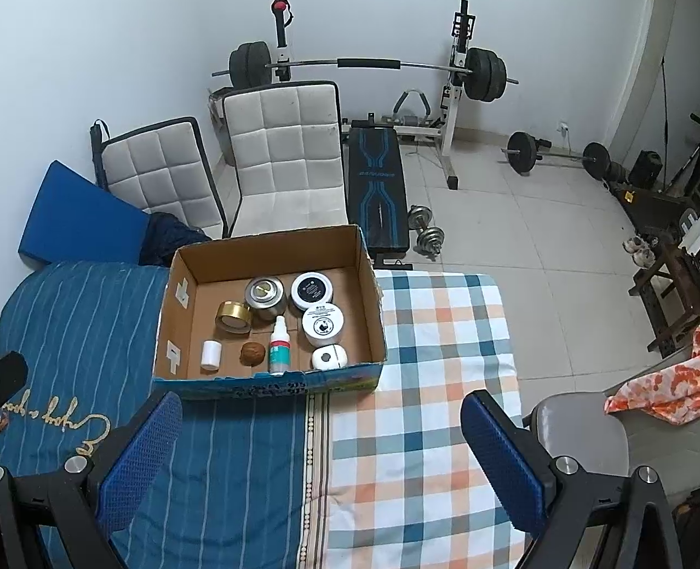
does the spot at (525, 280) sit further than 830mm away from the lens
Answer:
yep
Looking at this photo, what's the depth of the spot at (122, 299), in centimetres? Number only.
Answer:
56.8
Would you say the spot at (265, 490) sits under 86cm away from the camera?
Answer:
yep
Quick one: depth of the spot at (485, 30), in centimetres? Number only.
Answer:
144.9
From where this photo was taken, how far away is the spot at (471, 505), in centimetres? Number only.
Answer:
38.9
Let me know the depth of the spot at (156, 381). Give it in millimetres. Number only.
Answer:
382
